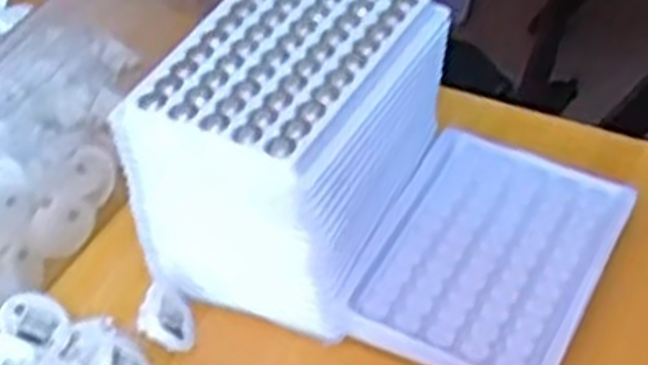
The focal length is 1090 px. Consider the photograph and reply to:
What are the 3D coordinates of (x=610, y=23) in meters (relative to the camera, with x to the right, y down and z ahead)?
(0.385, -0.212, 1.491)

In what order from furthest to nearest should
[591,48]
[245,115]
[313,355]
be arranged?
[591,48], [313,355], [245,115]

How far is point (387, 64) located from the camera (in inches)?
18.20

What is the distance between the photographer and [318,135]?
1.396ft

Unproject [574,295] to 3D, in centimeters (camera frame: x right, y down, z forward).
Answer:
(10.9, 4.9, 47.5)

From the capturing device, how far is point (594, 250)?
1.621 ft

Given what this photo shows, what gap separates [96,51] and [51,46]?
0.024 metres

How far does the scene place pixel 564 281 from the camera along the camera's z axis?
18.88 inches

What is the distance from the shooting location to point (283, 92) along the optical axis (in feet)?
1.452

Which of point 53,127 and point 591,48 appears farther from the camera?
point 591,48

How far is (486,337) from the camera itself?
0.461 metres

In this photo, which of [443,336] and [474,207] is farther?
[474,207]

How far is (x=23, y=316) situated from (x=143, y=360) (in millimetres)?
57

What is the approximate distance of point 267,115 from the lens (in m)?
0.432

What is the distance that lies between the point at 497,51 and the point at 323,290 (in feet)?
3.322

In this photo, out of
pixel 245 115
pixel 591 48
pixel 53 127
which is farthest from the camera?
pixel 591 48

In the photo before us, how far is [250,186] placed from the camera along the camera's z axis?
1.410 feet

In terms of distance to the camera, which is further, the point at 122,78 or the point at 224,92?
the point at 122,78

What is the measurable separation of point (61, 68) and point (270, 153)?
0.216 meters

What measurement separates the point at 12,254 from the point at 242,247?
116 millimetres

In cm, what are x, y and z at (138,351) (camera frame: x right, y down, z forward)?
(-8.2, 7.5, 47.6)

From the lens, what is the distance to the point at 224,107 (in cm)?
43.7

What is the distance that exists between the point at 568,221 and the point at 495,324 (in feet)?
0.225
